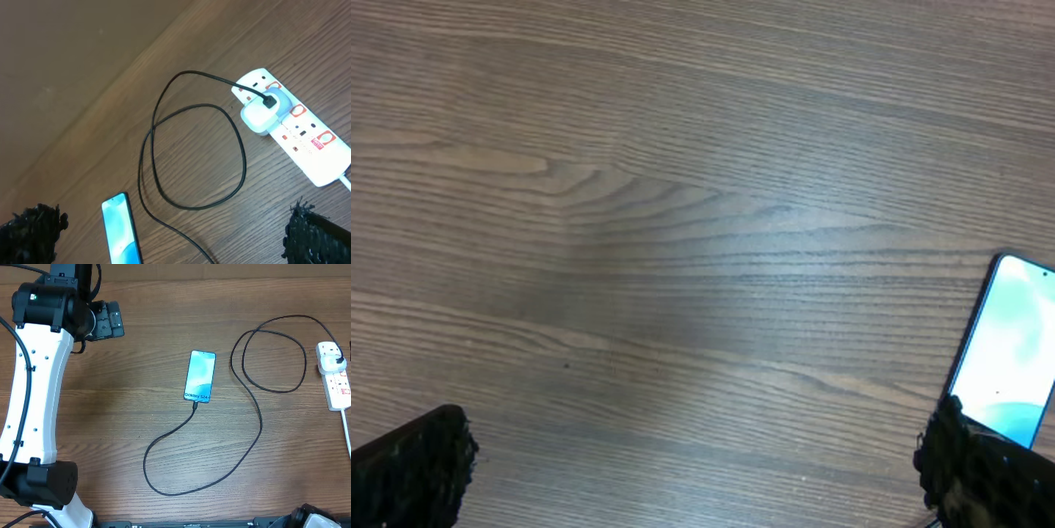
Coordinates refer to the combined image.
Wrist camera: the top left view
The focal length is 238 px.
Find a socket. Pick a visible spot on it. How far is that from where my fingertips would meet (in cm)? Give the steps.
Where the fingertips would meet: pixel (175, 218), depth ≈ 9.5 cm
Socket: pixel (309, 139), depth ≈ 33.3 cm
Ahead = object depth - fingertip depth = 33.3 - 9.5 = 23.8 cm
Right of the fingertips ≈ 18.9 cm
Down from the fingertips ≈ -2.3 cm
Straight-line distance = √(ahead² + right² + down²) = √(23.8² + 18.9² + (-2.3)²) = 30.5 cm
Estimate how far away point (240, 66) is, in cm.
44.3
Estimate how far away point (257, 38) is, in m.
0.440
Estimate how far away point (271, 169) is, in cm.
37.4
